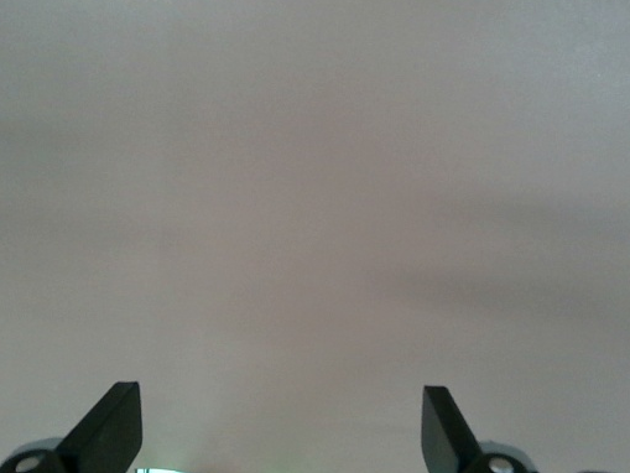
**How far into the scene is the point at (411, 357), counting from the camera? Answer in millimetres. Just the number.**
579

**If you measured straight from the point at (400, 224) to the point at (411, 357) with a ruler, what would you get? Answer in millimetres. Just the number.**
169

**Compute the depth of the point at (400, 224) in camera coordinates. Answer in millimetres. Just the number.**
524

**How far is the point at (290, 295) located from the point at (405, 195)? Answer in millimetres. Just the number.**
174

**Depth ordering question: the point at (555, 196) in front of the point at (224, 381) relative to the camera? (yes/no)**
Yes.

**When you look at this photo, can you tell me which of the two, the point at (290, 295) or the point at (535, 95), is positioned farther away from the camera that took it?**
point at (290, 295)

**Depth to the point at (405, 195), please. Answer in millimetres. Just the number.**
513

